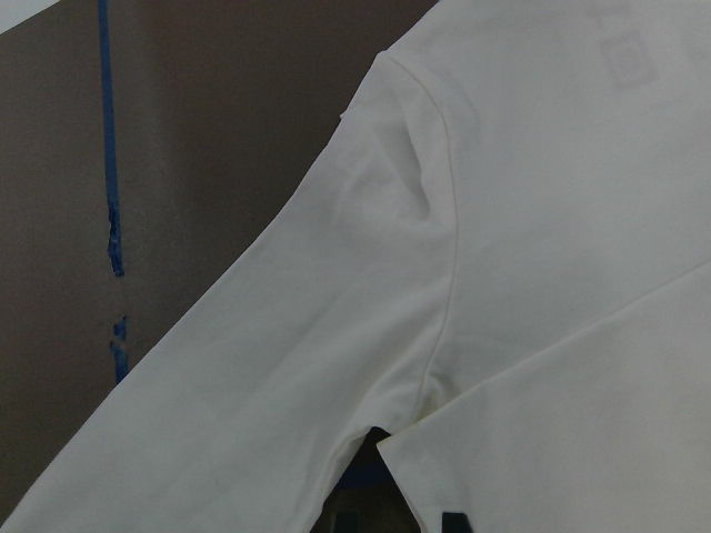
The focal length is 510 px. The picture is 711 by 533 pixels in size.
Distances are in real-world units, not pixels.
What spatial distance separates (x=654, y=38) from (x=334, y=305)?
0.209 metres

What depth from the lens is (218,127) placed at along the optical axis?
33.6 cm

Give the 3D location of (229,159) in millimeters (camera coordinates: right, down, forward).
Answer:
(-81, -67, 327)

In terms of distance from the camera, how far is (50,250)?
366mm

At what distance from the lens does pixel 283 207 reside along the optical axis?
12.02 inches

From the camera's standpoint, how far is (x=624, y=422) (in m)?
0.218

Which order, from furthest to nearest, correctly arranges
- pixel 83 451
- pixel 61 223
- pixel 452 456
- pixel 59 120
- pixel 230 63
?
1. pixel 59 120
2. pixel 61 223
3. pixel 230 63
4. pixel 83 451
5. pixel 452 456

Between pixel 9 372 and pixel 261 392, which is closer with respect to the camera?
pixel 261 392

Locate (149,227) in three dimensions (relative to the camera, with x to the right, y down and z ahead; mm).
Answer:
(-137, -25, 338)

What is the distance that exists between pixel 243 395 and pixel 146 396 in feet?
0.223

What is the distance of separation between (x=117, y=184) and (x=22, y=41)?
194mm

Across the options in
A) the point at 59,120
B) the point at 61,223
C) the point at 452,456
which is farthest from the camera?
the point at 59,120

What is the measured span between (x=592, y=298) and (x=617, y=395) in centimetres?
4.4

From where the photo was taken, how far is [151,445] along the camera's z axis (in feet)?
0.980

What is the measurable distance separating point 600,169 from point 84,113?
35.6 centimetres

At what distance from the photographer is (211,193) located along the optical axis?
326 millimetres

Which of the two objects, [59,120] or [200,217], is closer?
[200,217]

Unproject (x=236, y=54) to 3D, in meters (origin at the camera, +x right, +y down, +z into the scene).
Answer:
(-0.081, -0.141, 0.345)

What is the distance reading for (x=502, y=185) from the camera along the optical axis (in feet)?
0.854

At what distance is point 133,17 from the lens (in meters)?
0.389

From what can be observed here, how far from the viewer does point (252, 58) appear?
33.9 cm

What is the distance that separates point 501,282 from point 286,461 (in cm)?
14.4

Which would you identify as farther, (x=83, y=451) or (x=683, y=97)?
(x=83, y=451)
